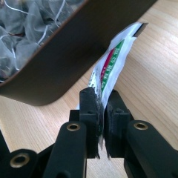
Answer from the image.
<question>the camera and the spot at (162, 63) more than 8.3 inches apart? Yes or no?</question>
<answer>No.</answer>
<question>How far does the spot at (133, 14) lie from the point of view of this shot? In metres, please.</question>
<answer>0.151</answer>
